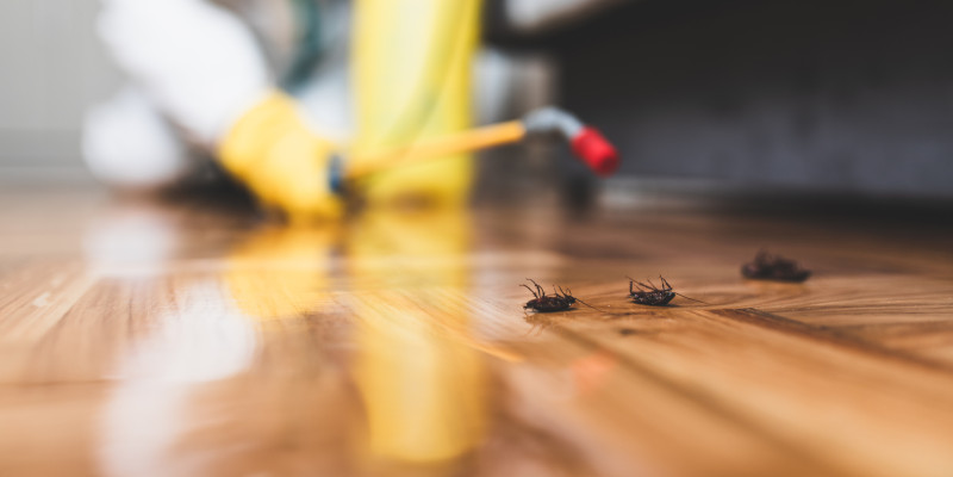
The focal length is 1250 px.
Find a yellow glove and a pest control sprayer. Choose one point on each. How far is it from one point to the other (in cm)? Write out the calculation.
Yellow glove: pixel (281, 160), depth: about 132.1 cm
Pest control sprayer: pixel (489, 138), depth: about 124.0 cm
Difference in the image plane: about 22.0 cm
Depth difference = 132.1 - 124.0 = 8.1 cm
Distance = sqrt(difference in the image plane^2 + depth difference^2) = sqrt(22.0^2 + 8.1^2) = 23.4 cm
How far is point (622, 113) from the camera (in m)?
1.794
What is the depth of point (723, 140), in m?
1.536
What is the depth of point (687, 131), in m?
1.622
